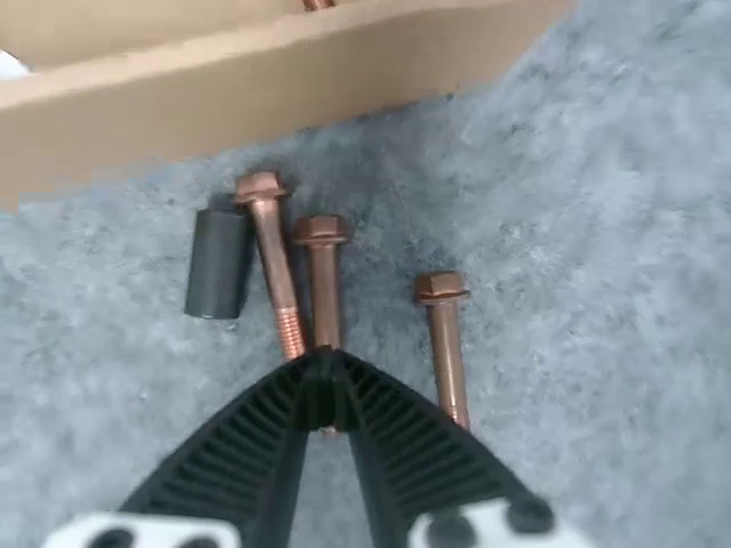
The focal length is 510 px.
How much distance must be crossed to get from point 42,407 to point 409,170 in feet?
0.487

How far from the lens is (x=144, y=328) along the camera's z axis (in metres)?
0.176

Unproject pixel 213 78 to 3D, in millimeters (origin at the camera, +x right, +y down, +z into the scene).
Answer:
(-36, -47, 124)

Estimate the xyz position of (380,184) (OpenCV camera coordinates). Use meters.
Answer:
(0.006, -0.032, 0.186)

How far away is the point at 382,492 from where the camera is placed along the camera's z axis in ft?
0.281

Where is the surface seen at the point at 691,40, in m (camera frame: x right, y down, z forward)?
(0.128, -0.091, 0.201)

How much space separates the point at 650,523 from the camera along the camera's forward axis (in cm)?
19.2

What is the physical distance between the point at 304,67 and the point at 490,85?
0.088m

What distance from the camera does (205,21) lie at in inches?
7.12

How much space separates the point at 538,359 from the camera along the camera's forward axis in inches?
7.46

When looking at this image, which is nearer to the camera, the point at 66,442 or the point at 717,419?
the point at 66,442

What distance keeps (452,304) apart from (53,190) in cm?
14.0

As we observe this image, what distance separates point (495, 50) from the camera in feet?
0.517

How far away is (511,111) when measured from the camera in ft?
0.629

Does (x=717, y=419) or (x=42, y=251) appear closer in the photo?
(x=42, y=251)

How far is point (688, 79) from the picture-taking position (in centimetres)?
19.9

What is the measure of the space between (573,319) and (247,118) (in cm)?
13.4

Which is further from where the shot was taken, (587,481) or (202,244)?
(587,481)

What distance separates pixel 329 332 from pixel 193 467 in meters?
0.086

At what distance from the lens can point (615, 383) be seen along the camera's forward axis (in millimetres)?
192

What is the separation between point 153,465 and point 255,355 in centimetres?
5.0
